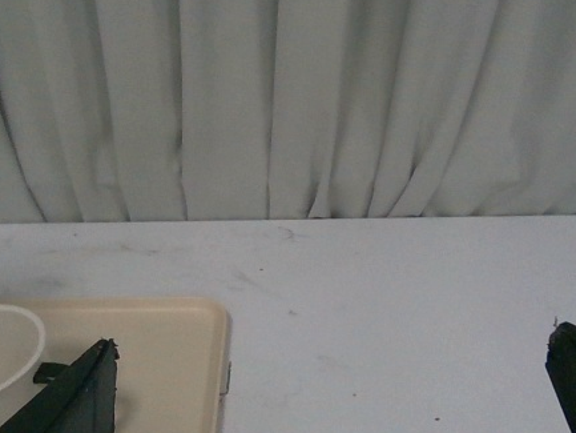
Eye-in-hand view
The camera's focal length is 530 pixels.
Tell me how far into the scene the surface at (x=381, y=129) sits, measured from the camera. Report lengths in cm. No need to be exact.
Approximately 58 cm

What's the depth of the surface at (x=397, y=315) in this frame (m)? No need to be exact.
Approximately 0.50 m

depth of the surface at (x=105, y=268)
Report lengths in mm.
Approximately 560 mm

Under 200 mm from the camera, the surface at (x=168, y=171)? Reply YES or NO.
NO

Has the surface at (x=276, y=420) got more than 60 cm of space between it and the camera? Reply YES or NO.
NO

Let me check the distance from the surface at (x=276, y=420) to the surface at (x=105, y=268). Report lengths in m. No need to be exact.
Approximately 0.27 m

